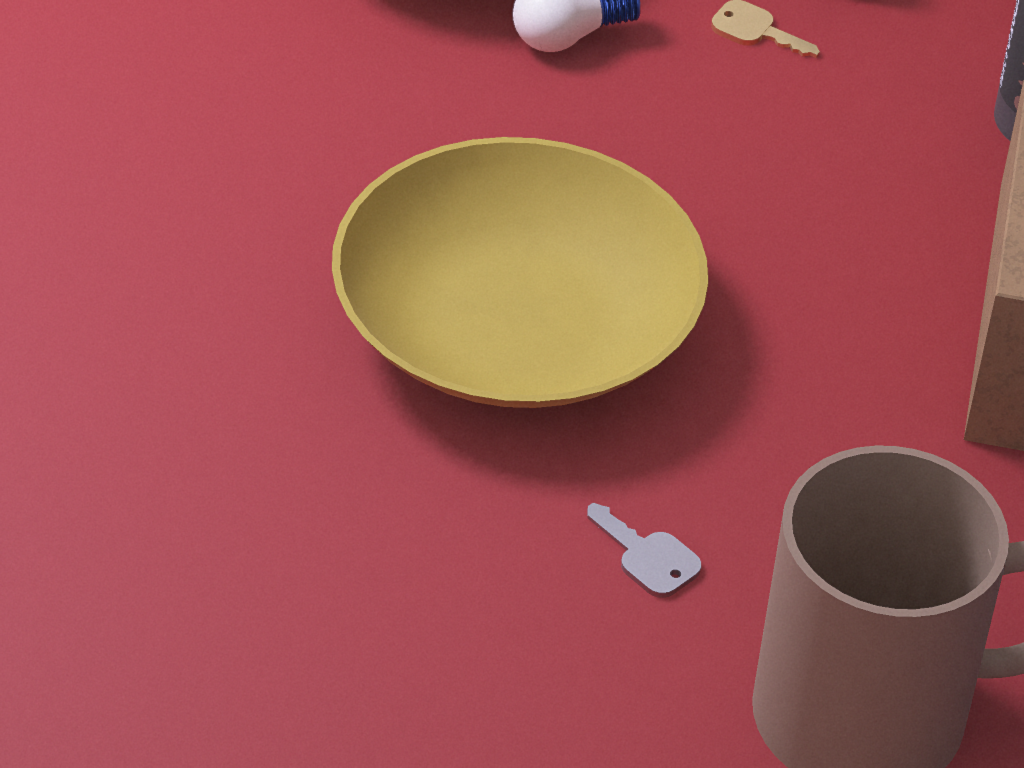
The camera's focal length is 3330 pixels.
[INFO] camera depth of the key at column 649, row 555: 3.8ft
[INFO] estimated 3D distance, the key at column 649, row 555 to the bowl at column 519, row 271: 0.5ft
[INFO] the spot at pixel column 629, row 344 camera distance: 4.1ft
